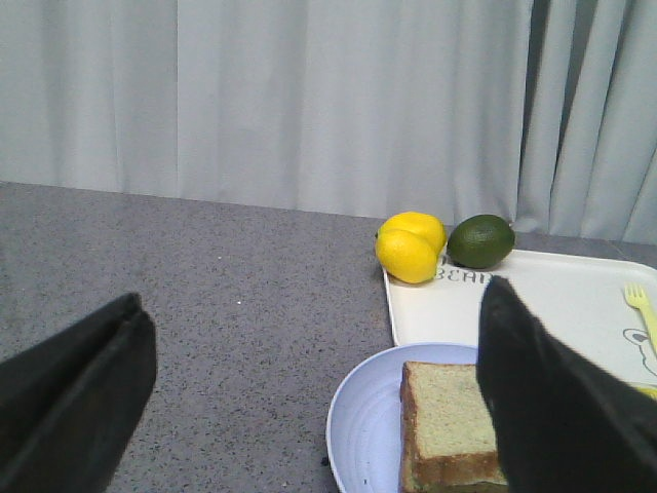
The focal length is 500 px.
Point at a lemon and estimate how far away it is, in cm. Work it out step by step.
Pixel: (404, 254)
Edges: (375, 240), (435, 270)
Apparent span = √((435 - 375)² + (270 - 240)²) = 67 px
Real span ≈ 7.7 cm
Distance = focal length · real span / apparent span = 500 · 7.7 / 67 = 57.5 cm
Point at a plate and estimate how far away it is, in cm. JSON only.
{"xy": [363, 421], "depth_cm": 38.6}
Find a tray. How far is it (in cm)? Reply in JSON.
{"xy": [571, 292], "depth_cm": 63.1}
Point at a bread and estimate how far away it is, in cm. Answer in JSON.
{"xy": [448, 433], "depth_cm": 33.7}
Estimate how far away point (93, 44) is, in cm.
69.2
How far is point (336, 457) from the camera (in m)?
0.331
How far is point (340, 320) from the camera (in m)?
0.522
